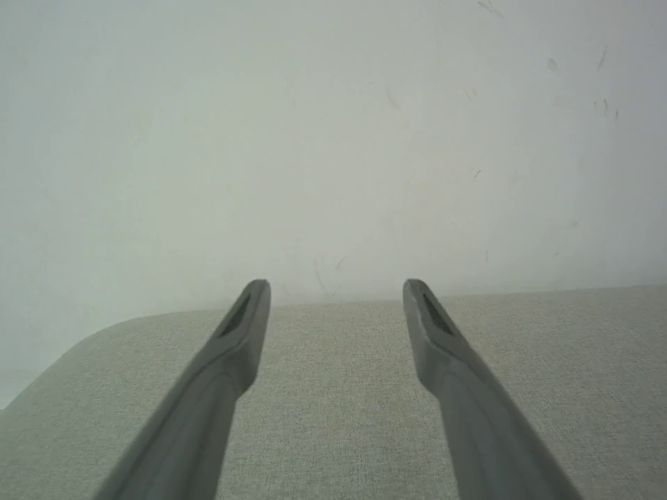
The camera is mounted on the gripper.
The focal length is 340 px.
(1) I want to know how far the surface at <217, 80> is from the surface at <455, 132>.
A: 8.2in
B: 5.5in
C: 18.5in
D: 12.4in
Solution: D
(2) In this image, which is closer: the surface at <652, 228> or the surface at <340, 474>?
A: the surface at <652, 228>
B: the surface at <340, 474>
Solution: B
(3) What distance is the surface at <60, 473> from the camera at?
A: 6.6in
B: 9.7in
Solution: B
